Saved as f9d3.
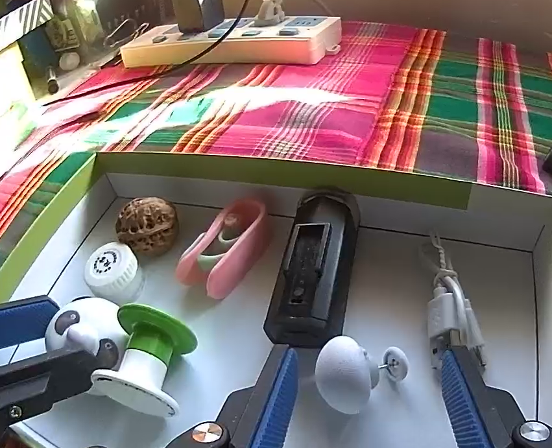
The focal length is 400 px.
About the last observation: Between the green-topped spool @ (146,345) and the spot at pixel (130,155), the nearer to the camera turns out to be the green-topped spool @ (146,345).
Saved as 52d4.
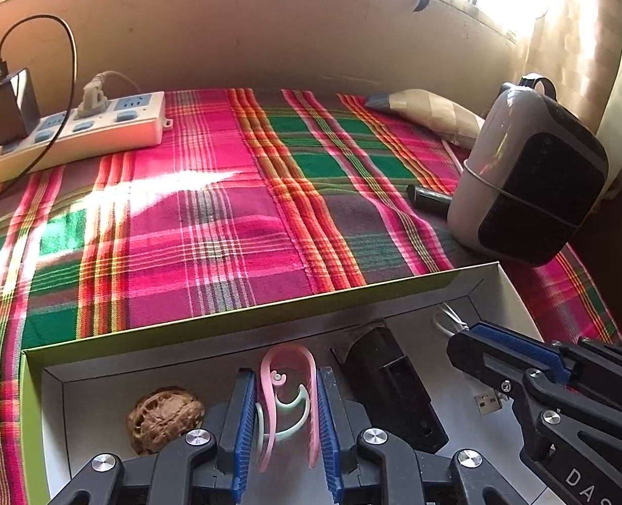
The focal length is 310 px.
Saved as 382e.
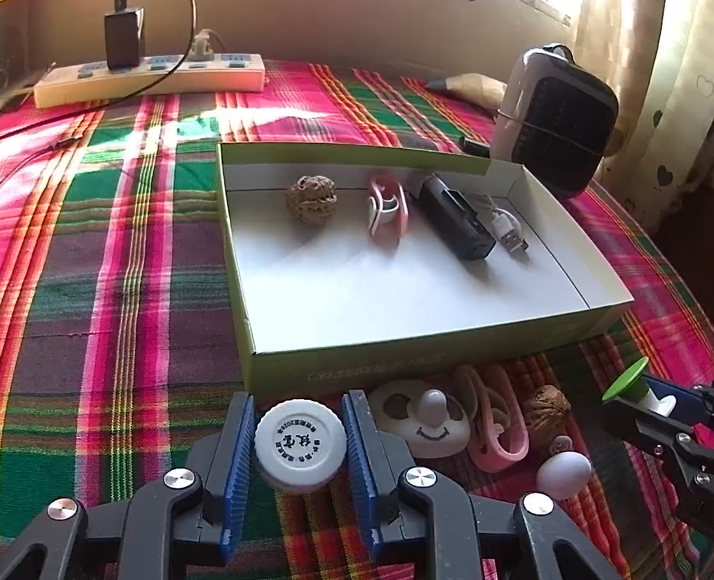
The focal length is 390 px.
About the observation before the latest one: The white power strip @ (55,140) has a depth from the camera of 19cm.
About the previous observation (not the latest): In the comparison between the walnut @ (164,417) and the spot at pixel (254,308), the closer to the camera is the walnut @ (164,417).
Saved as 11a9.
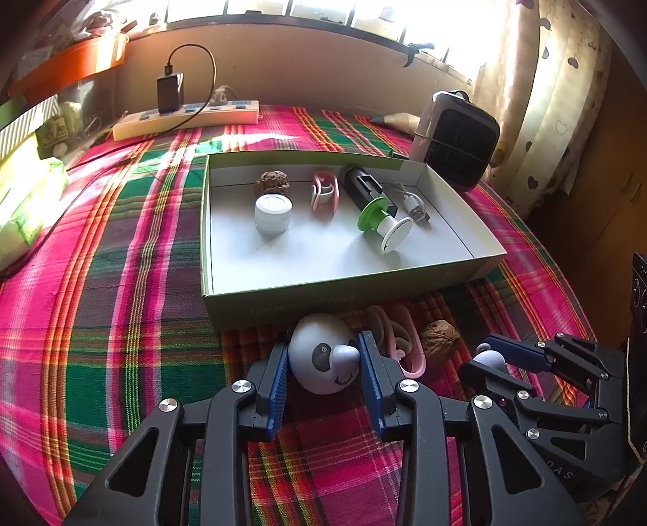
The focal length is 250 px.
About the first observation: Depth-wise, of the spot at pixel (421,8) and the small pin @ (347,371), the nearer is the small pin @ (347,371).
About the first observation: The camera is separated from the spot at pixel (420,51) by 34cm.
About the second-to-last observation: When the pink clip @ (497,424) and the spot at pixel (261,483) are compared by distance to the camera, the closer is the spot at pixel (261,483).
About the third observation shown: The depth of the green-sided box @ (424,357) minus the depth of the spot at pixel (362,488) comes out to 8cm.
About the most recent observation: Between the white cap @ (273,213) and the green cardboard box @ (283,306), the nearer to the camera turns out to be the green cardboard box.
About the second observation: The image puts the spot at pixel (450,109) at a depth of 34cm.
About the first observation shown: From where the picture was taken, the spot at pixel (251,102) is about 29cm away.
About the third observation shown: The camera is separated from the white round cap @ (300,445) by 10cm.
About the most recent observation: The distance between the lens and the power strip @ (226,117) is 31cm.
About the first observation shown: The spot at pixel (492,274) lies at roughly 15cm from the camera.
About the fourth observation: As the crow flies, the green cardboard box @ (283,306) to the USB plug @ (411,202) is 18cm.
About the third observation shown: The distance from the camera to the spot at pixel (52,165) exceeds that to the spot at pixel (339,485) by 8cm.
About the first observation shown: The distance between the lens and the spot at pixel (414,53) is 34cm.
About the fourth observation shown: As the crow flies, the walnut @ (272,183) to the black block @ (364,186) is 8cm.
